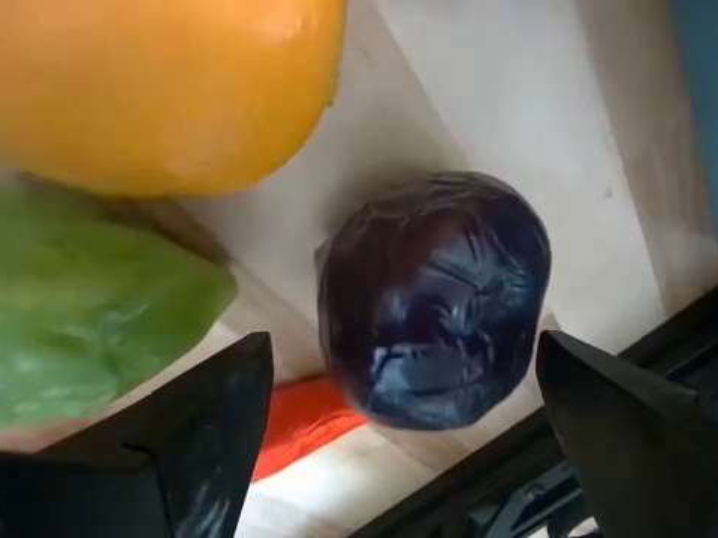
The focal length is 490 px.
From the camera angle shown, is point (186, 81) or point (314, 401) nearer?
point (186, 81)

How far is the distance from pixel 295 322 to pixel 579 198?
0.105 meters

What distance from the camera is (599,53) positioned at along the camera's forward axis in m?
0.135

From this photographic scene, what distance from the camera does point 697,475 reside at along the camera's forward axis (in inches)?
2.45

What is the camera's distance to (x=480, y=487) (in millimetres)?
233

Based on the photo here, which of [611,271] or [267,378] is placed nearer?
[267,378]

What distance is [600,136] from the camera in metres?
0.153

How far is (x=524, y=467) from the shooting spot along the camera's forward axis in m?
0.229

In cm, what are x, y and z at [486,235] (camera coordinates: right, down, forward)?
(2.8, -0.7, 10.5)

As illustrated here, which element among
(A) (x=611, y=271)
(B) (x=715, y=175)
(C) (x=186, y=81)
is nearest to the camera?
(C) (x=186, y=81)

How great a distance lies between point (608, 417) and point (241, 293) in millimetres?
102

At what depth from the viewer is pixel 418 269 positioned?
0.341ft

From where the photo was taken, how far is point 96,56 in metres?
0.056

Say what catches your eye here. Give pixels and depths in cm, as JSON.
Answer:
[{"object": "green vegetable", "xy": [27, 316], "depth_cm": 8.9}, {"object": "purple round", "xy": [433, 301], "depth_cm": 10.6}, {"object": "orange fruit", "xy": [117, 75], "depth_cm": 5.8}]

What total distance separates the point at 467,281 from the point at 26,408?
0.096 meters

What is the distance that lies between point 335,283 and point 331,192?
0.107ft

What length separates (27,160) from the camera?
6.4 cm

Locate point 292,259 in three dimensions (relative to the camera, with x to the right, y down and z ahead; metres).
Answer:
(-0.020, -0.003, 0.144)
